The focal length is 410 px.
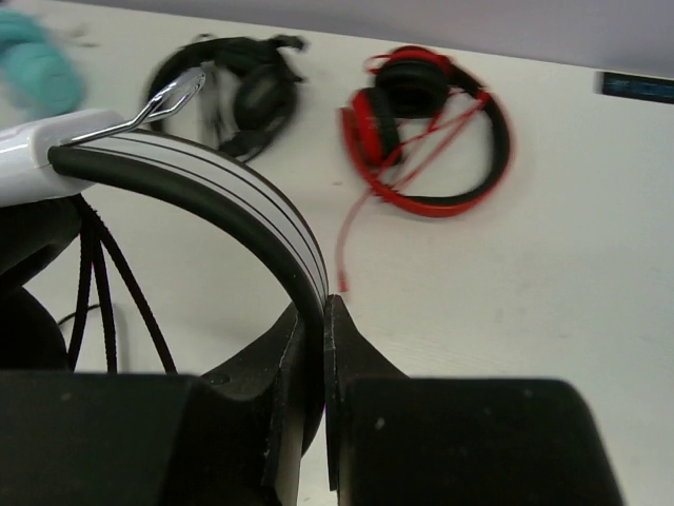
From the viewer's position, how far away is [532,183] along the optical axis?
456mm

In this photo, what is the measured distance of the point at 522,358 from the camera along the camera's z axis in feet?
1.318

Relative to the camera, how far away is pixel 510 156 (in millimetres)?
447

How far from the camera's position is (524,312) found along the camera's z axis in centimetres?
41.5

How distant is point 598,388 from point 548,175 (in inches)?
8.94

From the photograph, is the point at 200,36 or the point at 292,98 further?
the point at 200,36

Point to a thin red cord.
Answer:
[428,131]

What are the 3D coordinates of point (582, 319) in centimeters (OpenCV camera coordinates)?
(24.4, 6.0, 40.6)

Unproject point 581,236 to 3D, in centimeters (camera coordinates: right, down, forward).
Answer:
(25.8, -2.4, 43.1)

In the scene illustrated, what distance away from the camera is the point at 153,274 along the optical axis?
476 millimetres

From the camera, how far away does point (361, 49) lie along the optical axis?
53.8 centimetres

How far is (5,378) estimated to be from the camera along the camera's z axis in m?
0.033

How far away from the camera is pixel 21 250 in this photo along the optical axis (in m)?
0.123

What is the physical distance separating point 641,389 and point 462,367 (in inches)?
6.43

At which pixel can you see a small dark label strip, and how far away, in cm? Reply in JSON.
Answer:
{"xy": [636, 84], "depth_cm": 47.7}

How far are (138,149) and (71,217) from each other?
0.205 feet

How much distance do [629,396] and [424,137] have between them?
0.336 metres

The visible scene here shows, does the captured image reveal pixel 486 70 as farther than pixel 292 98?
Yes

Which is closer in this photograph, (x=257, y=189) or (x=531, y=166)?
(x=257, y=189)
